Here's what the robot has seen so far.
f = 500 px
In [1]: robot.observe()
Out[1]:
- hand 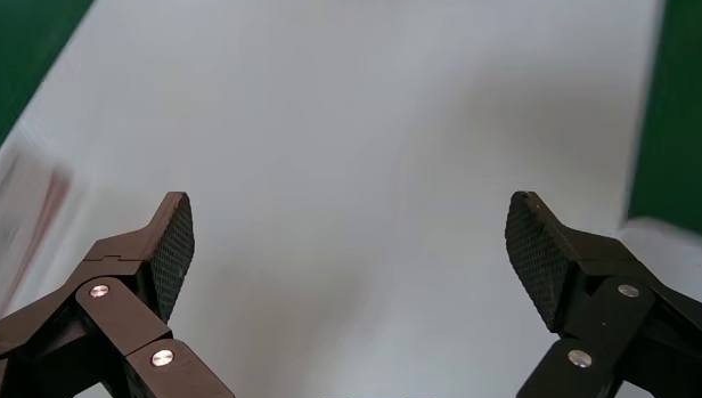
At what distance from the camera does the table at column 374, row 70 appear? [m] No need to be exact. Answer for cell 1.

0.45 m.

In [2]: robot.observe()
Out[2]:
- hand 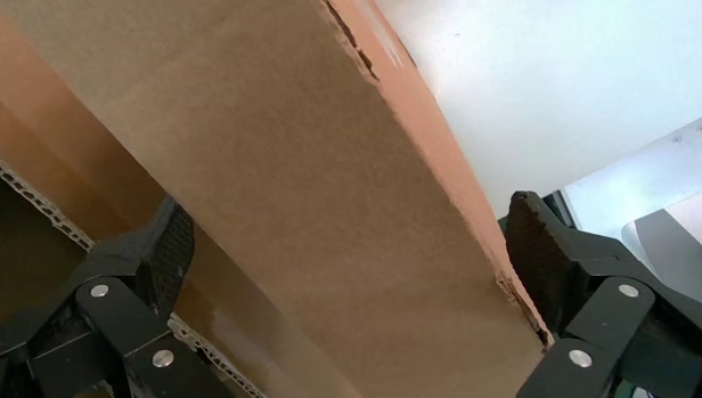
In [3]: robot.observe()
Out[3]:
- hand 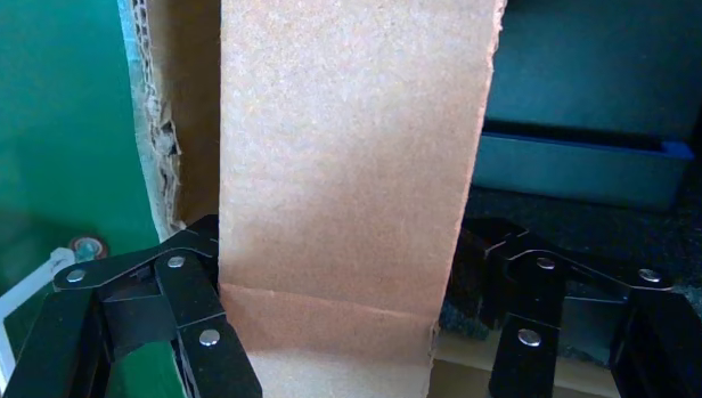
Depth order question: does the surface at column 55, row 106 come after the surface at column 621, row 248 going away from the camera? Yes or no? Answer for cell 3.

Yes.

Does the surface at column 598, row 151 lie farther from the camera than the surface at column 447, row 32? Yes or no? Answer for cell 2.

Yes.

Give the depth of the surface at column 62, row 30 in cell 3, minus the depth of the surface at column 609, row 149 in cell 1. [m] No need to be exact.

0.47 m.

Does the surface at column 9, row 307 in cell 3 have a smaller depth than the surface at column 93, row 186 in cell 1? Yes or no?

No.

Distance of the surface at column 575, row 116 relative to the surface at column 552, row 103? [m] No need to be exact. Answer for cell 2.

0.02 m.

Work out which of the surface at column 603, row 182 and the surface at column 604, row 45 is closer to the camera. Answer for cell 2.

The surface at column 604, row 45.

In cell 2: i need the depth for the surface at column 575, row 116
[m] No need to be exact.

0.35 m.

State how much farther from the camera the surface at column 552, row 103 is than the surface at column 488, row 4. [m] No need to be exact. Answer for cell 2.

0.05 m.

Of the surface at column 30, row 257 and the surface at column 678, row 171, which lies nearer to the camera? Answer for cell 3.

The surface at column 678, row 171.

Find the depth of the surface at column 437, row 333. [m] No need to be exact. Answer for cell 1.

0.42 m.

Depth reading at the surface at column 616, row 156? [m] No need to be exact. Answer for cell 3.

0.34 m.

